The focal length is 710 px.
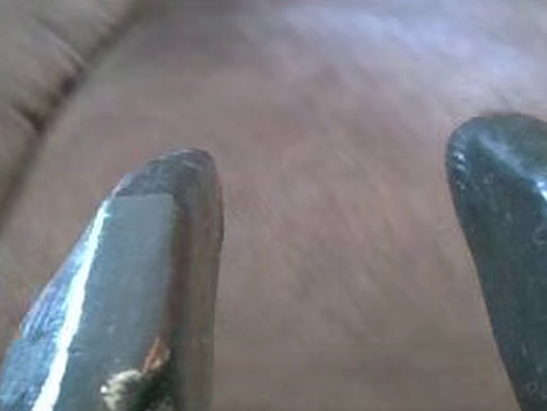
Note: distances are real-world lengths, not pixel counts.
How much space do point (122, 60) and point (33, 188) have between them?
6.30 inches

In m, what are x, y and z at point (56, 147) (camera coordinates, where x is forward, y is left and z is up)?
(0.488, 0.152, 0.041)

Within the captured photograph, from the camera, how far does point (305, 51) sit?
0.546 metres

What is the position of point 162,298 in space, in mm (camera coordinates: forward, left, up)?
(61, 10, -8)

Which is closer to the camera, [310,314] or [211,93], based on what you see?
[310,314]

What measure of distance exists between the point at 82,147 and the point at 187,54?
0.415 ft

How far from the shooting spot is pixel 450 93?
0.493 metres

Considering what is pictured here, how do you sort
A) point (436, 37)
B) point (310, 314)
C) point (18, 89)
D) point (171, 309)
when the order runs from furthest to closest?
point (436, 37) → point (18, 89) → point (310, 314) → point (171, 309)

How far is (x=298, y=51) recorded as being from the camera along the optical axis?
0.547 m

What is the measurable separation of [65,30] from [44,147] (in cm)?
11.9

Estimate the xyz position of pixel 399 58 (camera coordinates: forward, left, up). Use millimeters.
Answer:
(529, -95, 112)

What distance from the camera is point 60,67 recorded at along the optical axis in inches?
20.87

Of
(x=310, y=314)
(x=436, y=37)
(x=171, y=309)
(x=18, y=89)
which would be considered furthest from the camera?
(x=436, y=37)

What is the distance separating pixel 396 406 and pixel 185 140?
21.9cm

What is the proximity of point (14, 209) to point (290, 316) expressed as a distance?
190 mm

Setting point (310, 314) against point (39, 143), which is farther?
point (39, 143)

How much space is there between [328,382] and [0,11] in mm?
342

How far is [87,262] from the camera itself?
0.064 metres

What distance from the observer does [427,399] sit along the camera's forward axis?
1.384 feet

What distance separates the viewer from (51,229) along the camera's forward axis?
440 millimetres

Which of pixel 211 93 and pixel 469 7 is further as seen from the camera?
pixel 469 7

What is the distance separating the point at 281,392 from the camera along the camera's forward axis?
42.6cm

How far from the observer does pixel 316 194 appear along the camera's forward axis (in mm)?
440
